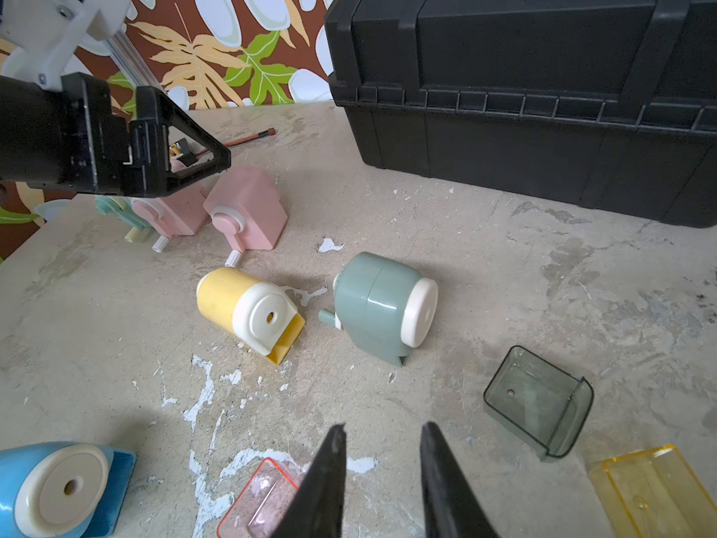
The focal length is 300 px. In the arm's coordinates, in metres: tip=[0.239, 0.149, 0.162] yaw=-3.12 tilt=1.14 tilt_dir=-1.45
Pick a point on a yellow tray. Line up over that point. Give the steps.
Yellow tray: pixel (658, 494)
Going straight down, the gripper lands at: (426, 487)
Error right in the image ≈ 0.145 m
Error up in the image ≈ -0.004 m
Image right, in the arm's axes = (cos(yaw), sin(yaw)) = (cos(-3.12), sin(-3.12)) = (-1.000, -0.022)
Image up, in the arm's axes = (-sin(yaw), cos(yaw)) = (0.022, -1.000)
Move = error right · image right + error up · image up = 0.145 · (-1.000, -0.022) + (-0.004) · (0.022, -1.000) = (-0.145, 0.001) m
New position = tip + move = (0.239, 0.149) + (-0.145, 0.001) = (0.094, 0.150) m
Distance to move = √((-0.145)² + 0.001²) = 0.145 m
Lined up already (within 0.02 m)? 0.145 ≥ 0.02, so no
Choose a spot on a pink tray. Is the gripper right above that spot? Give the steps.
Pink tray: pixel (259, 498)
Going straight down, the gripper lands at: (426, 487)
Error right in the image ≈ -0.127 m
Error up in the image ≈ -0.006 m
Image right, in the arm's axes = (cos(yaw), sin(yaw)) = (cos(-3.12), sin(-3.12)) = (-1.000, -0.022)
Image up, in the arm's axes = (-sin(yaw), cos(yaw)) = (0.022, -1.000)
Move = error right · image right + error up · image up = -0.127 · (-1.000, -0.022) + (-0.006) · (0.022, -1.000) = (0.127, 0.009) m
New position = tip + move = (0.239, 0.149) + (0.127, 0.009) = (0.366, 0.158) m
Distance to move = √(0.127² + 0.009²) = 0.127 m
Lined up (within 0.02 m)? 0.127 ≥ 0.02, so no
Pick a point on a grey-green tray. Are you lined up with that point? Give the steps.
Grey-green tray: pixel (538, 403)
Going straight down, the gripper lands at: (426, 487)
Error right in the image ≈ 0.089 m
Error up in the image ≈ 0.049 m
Image right, in the arm's axes = (cos(yaw), sin(yaw)) = (cos(-3.12), sin(-3.12)) = (-1.000, -0.022)
Image up, in the arm's axes = (-sin(yaw), cos(yaw)) = (0.022, -1.000)
Move = error right · image right + error up · image up = 0.089 · (-1.000, -0.022) + 0.049 · (0.022, -1.000) = (-0.088, -0.051) m
New position = tip + move = (0.239, 0.149) + (-0.088, -0.051) = (0.151, 0.098) m
Distance to move = √((-0.088)² + (-0.051)²) = 0.102 m
Lined up (within 0.02 m)? 0.102 ≥ 0.02, so no
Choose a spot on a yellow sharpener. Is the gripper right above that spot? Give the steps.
Yellow sharpener: pixel (251, 312)
Going straight down, the gripper lands at: (426, 487)
Error right in the image ≈ -0.116 m
Error up in the image ≈ 0.097 m
Image right, in the arm's axes = (cos(yaw), sin(yaw)) = (cos(-3.12), sin(-3.12)) = (-1.000, -0.022)
Image up, in the arm's axes = (-sin(yaw), cos(yaw)) = (0.022, -1.000)
Move = error right · image right + error up · image up = -0.116 · (-1.000, -0.022) + 0.097 · (0.022, -1.000) = (0.118, -0.094) m
New position = tip + move = (0.239, 0.149) + (0.118, -0.094) = (0.357, 0.055) m
Distance to move = √(0.118² + (-0.094)²) = 0.151 m
Lined up (within 0.02 m)? 0.151 ≥ 0.02, so no
